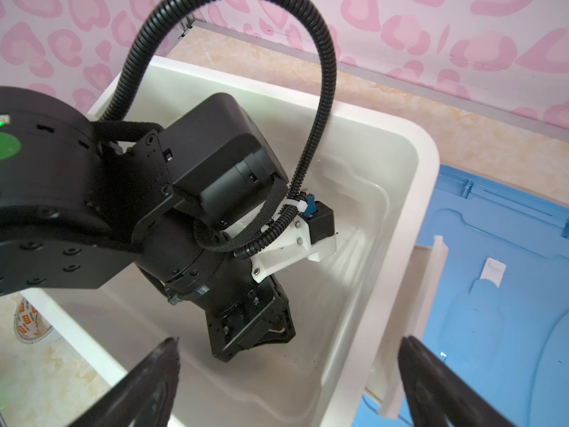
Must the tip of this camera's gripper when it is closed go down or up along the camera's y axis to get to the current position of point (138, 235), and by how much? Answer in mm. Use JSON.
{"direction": "up", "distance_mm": 40}

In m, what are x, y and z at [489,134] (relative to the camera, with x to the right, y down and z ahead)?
(0.289, -0.104, 0.332)

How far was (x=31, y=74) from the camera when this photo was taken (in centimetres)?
46.1

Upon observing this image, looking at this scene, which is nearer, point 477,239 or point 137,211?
point 137,211

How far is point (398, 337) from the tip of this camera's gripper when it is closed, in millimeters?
71

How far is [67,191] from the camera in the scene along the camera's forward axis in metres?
0.096

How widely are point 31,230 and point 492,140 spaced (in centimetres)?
46.3

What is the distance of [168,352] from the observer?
3.41 inches

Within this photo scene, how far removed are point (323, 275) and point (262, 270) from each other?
13.3 centimetres

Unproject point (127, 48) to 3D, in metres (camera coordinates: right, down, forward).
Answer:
(-0.367, -0.360, 0.564)

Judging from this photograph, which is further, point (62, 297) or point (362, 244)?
point (362, 244)

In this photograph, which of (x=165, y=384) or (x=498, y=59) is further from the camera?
(x=498, y=59)

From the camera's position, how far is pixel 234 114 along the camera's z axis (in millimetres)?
131

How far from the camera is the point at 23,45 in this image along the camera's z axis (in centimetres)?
43.7

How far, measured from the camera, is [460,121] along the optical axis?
34.8 cm

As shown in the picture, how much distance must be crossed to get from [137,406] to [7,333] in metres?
0.523

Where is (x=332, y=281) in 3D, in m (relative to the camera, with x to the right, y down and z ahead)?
(0.061, 0.082, 0.305)

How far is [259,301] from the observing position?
0.191 metres

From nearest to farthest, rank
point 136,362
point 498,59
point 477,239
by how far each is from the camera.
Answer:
point 136,362
point 477,239
point 498,59

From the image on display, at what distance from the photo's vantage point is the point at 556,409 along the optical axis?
220mm

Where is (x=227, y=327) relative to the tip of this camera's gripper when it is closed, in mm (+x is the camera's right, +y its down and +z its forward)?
(-46, 35, 97)

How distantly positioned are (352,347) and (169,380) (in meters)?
0.090

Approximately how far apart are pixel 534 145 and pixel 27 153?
0.490 metres

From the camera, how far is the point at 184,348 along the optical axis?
229 millimetres

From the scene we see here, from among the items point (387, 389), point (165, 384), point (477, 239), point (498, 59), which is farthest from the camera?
point (498, 59)

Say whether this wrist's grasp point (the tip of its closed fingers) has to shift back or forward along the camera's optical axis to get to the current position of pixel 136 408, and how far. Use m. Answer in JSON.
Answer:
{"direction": "back", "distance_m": 0.025}

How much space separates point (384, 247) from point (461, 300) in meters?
0.192
